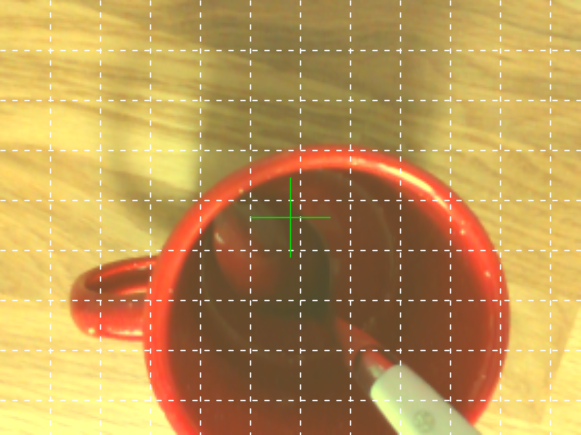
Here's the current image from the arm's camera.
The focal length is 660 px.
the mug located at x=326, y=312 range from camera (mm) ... 225
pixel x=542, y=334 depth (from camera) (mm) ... 248
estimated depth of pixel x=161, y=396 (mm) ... 153
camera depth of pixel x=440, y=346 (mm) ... 190
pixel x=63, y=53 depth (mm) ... 217
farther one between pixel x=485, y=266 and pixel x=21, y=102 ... pixel x=21, y=102
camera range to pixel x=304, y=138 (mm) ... 227
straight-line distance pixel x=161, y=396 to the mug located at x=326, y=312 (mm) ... 83
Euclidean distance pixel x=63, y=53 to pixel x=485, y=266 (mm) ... 148
